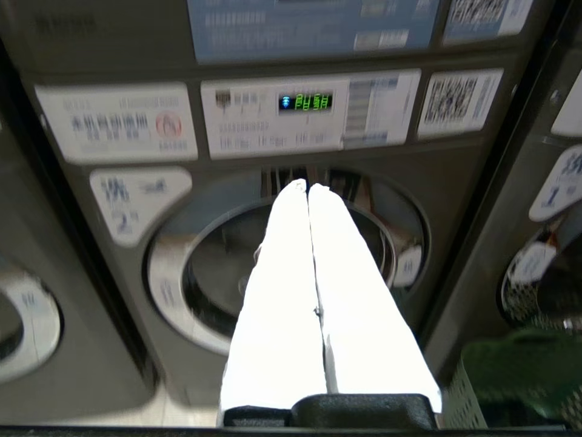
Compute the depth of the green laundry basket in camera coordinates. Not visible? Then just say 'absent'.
1.082 m
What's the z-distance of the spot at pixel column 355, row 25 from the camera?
0.459 m
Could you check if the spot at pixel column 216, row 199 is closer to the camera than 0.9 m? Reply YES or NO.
YES
